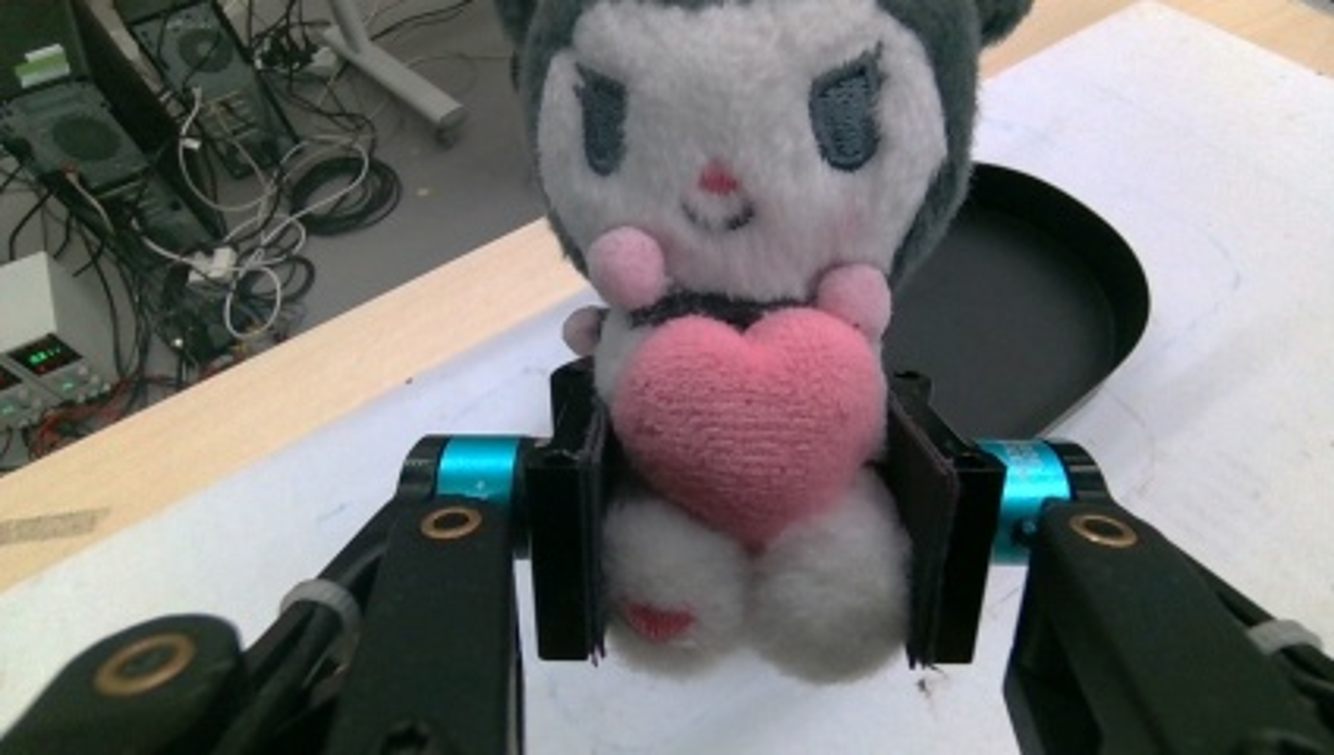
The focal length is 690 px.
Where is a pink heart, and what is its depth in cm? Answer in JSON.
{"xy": [747, 410], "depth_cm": 5.8}
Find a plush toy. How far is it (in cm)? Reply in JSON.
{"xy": [753, 124], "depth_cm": 6.0}
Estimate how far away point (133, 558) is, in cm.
29.5
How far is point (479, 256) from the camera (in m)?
0.415
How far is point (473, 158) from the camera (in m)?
1.439
